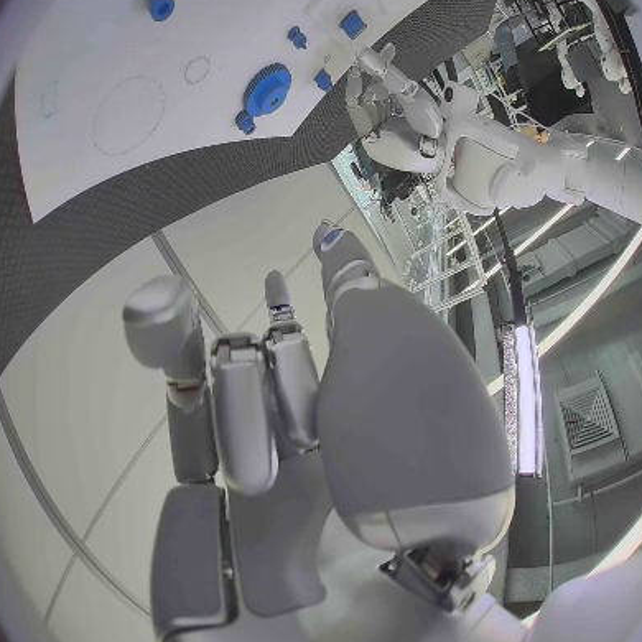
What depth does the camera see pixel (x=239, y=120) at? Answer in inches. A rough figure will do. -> about 9in
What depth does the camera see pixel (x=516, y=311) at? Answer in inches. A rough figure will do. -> about 21in
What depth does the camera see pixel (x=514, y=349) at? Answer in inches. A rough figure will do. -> about 20in
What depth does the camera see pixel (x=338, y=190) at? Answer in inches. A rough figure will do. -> about 57in
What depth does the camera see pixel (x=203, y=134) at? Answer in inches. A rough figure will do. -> about 8in
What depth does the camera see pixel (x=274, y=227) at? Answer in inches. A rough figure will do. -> about 46in
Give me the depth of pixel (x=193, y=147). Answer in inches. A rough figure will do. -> about 8in
